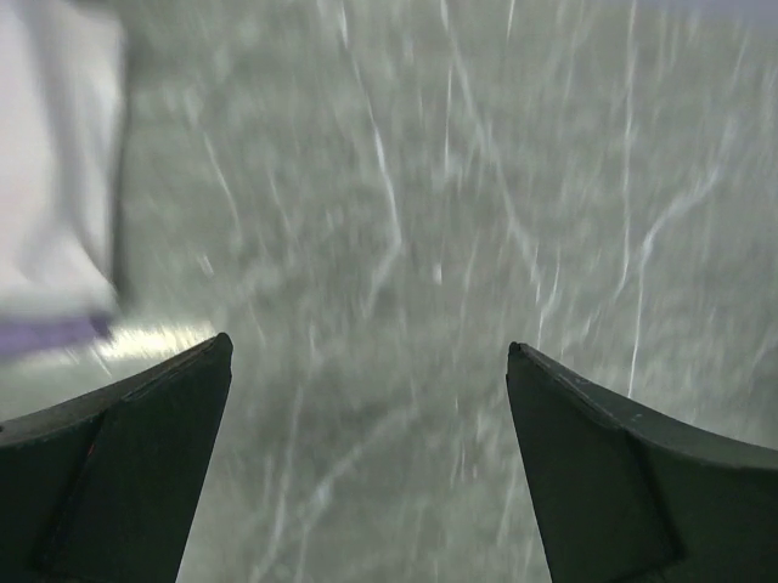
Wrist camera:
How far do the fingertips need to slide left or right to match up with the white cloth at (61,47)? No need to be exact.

Should be 206mm to the left.

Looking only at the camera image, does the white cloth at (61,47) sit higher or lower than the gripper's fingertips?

The white cloth at (61,47) is higher in the camera image.

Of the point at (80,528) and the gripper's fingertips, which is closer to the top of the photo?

The gripper's fingertips are nearer the top of the photo than the point at (80,528).

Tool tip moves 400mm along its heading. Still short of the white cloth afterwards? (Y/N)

N

